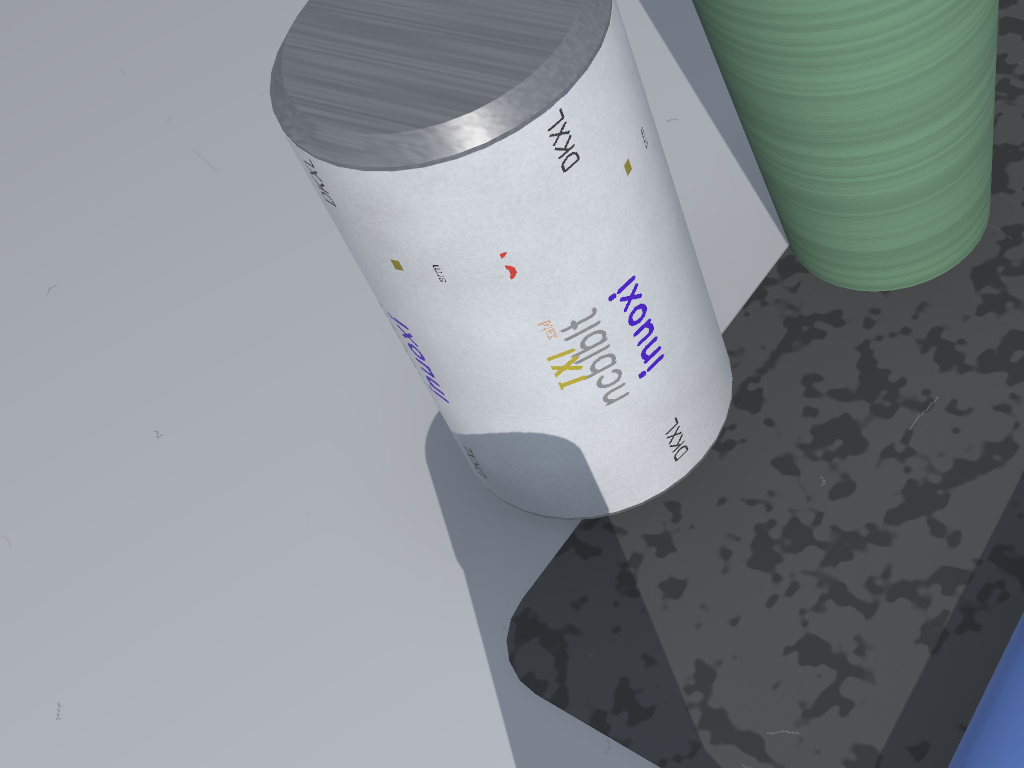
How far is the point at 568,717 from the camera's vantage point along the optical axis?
333mm

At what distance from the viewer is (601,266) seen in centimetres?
30.1

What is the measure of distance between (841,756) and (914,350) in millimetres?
100

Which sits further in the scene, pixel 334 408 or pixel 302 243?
pixel 302 243

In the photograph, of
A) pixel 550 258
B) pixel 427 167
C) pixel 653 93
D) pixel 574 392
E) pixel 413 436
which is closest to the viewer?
pixel 427 167

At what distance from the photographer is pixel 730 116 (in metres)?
0.428

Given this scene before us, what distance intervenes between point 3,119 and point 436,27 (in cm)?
29.1

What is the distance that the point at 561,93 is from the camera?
271 mm

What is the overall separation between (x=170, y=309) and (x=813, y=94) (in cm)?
20.5

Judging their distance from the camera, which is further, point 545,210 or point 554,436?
point 554,436

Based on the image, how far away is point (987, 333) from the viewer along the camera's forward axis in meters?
0.360

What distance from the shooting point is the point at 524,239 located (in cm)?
28.7

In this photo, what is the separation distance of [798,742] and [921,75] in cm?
13.5

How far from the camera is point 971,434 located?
1.132 feet

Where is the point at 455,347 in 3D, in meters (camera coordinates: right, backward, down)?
(-0.011, -0.313, -0.007)

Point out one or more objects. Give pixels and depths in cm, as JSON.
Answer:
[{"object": "can", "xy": [516, 236], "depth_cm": 28.7}]

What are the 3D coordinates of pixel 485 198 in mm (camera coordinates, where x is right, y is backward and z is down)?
(-5, -278, -32)

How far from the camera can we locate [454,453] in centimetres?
38.6
